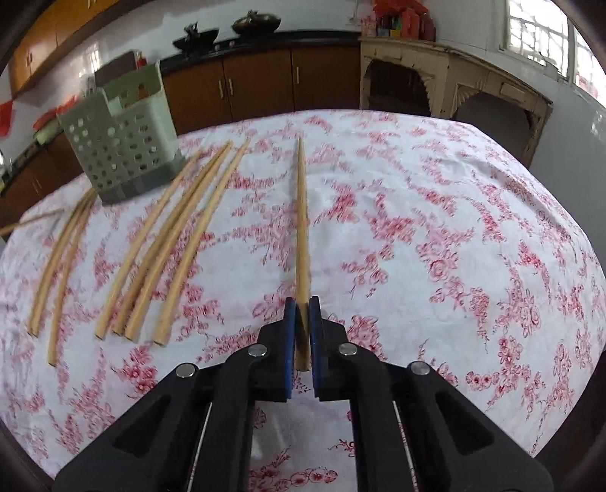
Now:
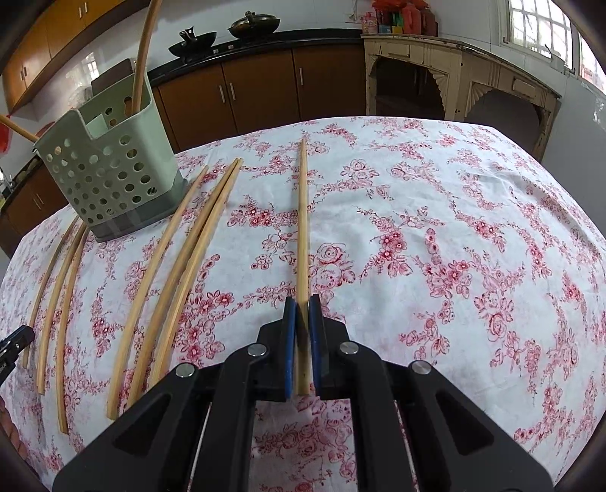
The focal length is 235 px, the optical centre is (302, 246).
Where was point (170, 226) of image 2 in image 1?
[169, 189]
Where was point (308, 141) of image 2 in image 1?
[290, 128]
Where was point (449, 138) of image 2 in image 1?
[420, 130]
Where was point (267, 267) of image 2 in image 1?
[243, 214]
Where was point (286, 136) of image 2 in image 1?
[272, 124]
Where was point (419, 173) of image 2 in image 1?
[382, 154]
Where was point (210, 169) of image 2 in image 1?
[205, 149]
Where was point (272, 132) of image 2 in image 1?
[261, 121]
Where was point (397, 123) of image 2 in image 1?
[373, 116]
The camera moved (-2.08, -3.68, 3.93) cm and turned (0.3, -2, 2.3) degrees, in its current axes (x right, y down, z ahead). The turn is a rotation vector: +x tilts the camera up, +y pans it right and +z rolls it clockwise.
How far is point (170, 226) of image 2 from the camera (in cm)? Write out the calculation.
In image 1: (169, 189)
Lens distortion: too large to triangulate
Estimated depth ≈ 18.4 cm
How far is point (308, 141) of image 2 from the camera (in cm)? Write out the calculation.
In image 1: (290, 128)
Lens distortion: too large to triangulate
Estimated depth ≈ 27.0 cm
